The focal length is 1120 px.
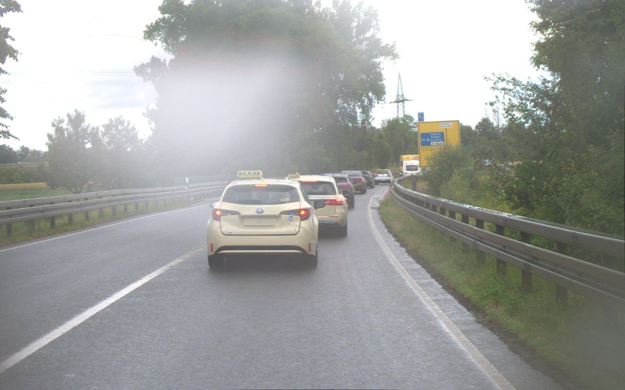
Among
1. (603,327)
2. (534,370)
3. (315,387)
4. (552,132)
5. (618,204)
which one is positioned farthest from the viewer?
(552,132)

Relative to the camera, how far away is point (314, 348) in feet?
32.6

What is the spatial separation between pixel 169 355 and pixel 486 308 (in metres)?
4.22

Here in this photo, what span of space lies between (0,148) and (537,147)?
14.7m

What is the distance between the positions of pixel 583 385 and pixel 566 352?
3.84ft

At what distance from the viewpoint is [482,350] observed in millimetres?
9745

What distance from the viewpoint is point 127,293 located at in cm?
1390

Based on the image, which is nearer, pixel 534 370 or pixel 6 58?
pixel 534 370

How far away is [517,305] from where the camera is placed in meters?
11.4

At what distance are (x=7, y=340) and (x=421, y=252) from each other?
38.9 ft

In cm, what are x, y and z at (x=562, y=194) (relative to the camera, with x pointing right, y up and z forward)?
(476, -6, 2103)

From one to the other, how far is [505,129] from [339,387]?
1842cm

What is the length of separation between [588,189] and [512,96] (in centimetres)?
755

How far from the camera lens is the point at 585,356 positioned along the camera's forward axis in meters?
8.83

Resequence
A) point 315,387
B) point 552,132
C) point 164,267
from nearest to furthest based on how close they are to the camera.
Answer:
1. point 315,387
2. point 164,267
3. point 552,132

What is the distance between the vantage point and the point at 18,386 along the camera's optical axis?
8.13 meters

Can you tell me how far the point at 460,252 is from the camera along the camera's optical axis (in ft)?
63.3

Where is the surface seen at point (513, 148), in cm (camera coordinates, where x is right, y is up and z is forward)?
(464, 98, 2555)

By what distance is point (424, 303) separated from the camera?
43.9 ft

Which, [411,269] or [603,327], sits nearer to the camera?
[603,327]

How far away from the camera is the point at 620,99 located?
19746 millimetres

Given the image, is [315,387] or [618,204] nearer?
[315,387]

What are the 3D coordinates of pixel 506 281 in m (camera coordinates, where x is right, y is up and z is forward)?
(2.53, -1.17, 14.40)
